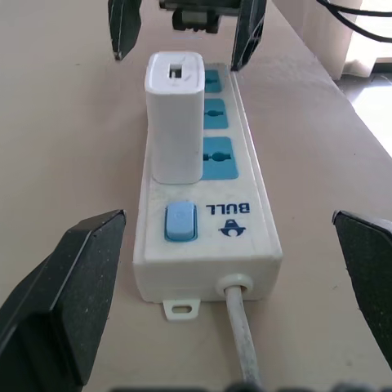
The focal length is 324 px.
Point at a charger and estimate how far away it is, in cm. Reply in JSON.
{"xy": [176, 114], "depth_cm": 12.3}
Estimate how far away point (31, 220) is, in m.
0.179
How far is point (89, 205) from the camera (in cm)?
18.7
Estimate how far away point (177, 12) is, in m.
0.230
